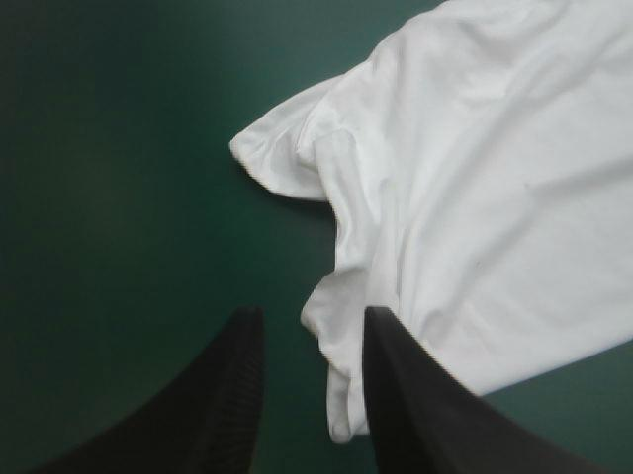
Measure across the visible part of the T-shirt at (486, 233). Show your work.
Actual size ≈ 31.6 cm
Endpoints: (412, 19), (536, 374)
Size in the image = √((536 - 412)² + (374 - 19)²) = 376 px
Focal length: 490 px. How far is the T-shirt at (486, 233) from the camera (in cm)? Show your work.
Distance from the camera = focal length · actual size / size in the image = 490 · 31.6 / 376 = 41.2 cm
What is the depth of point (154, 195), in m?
0.429
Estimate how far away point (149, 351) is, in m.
0.390
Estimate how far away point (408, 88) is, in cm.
43.1
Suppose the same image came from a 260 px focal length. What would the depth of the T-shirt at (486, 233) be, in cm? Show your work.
Distance from the camera = focal length · actual size / size in the image = 260 · 31.6 / 376 = 21.9 cm
